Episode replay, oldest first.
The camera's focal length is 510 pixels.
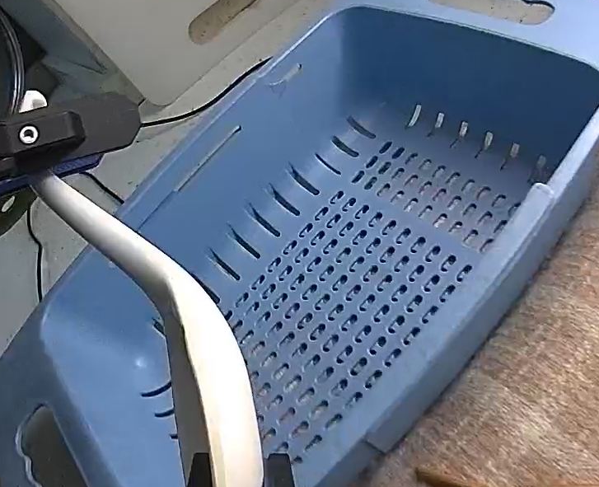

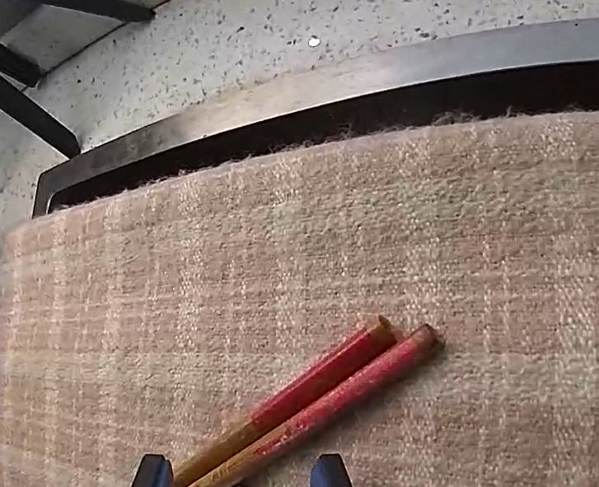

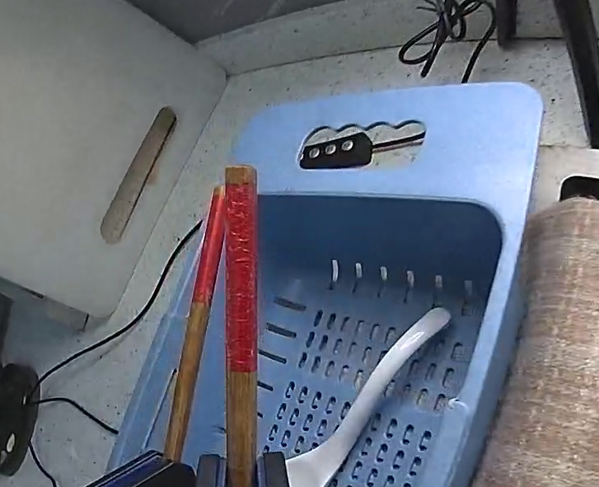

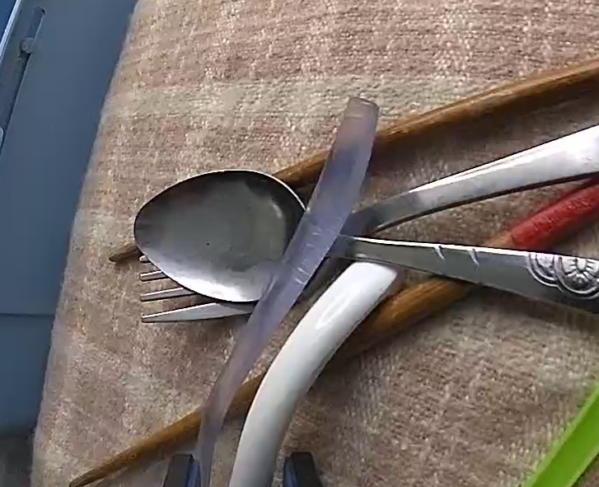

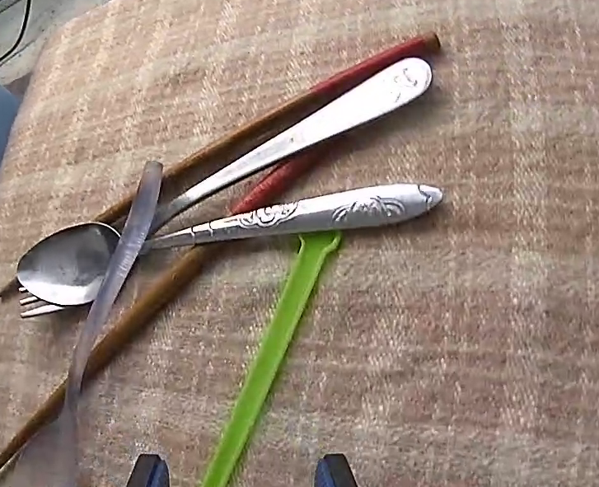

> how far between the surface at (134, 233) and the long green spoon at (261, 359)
About 69 mm
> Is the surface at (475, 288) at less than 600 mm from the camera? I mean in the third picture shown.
Yes
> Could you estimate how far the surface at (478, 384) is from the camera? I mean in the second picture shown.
About 113 mm
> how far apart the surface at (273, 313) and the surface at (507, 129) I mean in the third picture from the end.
About 184 mm
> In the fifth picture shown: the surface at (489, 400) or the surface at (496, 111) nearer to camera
The surface at (489, 400)
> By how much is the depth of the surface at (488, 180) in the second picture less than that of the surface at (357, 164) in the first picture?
184 mm
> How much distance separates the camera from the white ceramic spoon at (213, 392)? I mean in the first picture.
About 105 mm
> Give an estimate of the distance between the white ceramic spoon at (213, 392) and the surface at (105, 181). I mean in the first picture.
About 363 mm
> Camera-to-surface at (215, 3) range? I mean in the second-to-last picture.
About 163 mm
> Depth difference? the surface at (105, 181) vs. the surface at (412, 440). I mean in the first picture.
About 236 mm
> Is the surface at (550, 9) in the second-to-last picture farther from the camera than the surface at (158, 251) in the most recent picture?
No
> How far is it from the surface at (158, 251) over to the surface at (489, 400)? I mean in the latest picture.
About 124 mm
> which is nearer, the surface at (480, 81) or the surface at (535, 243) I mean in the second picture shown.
The surface at (535, 243)
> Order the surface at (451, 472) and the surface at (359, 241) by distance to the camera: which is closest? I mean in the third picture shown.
The surface at (451, 472)
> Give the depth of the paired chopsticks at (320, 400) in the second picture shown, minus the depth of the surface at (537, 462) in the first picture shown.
-31 mm
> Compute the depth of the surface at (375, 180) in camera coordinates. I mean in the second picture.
About 139 mm
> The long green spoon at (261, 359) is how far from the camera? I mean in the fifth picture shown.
About 151 mm
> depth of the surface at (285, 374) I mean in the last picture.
About 147 mm
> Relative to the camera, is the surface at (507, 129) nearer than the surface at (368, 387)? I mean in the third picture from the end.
Yes
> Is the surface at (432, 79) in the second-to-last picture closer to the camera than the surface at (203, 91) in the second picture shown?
Yes
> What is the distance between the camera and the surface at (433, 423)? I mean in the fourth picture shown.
About 98 mm
